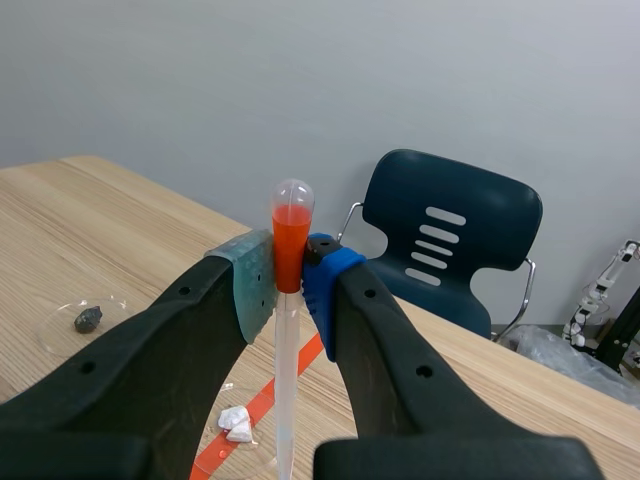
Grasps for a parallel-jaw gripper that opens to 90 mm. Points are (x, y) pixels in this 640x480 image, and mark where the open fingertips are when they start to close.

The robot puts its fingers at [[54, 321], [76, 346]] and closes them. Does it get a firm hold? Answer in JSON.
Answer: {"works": false, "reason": "misses"}

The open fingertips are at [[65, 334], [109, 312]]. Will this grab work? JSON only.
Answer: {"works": true}

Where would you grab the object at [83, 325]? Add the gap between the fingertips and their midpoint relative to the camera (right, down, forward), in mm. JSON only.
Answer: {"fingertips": [[70, 322], [103, 325]], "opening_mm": 34, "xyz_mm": [-259, 94, 421]}

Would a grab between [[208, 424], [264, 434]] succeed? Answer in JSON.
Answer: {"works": true}

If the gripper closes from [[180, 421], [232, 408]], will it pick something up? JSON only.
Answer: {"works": false, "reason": "finger_hits_object"}

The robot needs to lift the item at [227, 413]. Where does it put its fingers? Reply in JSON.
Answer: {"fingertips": [[208, 438], [260, 422]]}

